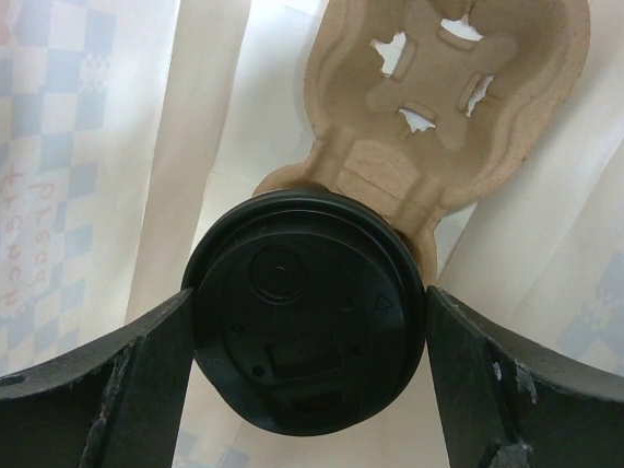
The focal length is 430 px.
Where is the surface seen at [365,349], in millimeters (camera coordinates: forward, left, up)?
(139, -18, -38)

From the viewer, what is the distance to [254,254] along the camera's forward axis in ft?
0.445

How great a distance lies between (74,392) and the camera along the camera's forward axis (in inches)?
2.84

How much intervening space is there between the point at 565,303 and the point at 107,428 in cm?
22.1

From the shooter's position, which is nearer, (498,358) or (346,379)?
(498,358)

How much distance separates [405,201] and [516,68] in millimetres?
76

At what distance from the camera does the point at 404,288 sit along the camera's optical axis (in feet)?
0.461

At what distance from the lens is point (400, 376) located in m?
0.142

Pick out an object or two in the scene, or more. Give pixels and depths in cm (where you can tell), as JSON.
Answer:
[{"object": "takeout coffee", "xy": [303, 309], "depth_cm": 13.9}, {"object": "tan pulp cup carrier", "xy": [455, 81]}]

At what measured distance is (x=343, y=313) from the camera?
13.8 cm

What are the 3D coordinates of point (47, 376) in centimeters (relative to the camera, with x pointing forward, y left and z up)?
(7.7, 4.8, -2.6)

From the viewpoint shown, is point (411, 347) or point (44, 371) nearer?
point (44, 371)

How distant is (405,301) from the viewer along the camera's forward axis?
5.47 inches

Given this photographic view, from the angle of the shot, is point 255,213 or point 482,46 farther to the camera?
point 482,46

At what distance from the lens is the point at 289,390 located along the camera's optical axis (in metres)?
0.147

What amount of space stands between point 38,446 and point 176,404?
0.063 meters

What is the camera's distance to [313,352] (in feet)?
0.467

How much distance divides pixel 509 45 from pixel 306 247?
0.452ft
